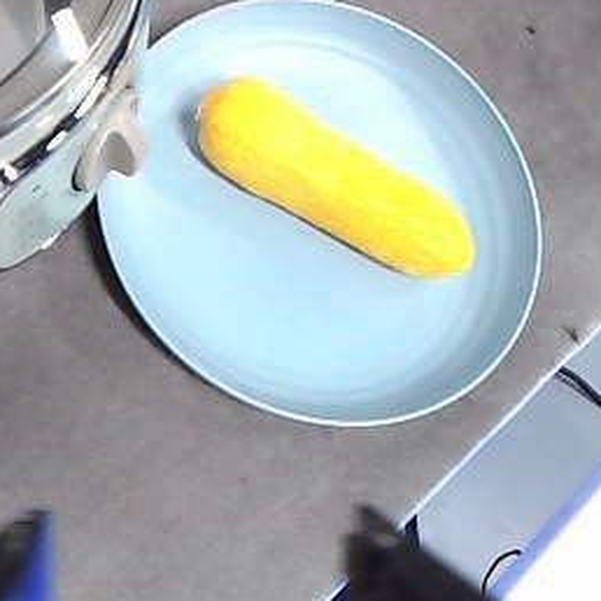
Operator: How wide does the corn seen at (262, 140) measure?
A) 8.6 cm
B) 18.5 cm
C) 39.9 cm
D) 4.0 cm
Robot: D
Operator: what length is the corn seen at (262, 140)
A) 4.2 cm
B) 7.4 cm
C) 13.3 cm
D) 23.8 cm
Robot: C
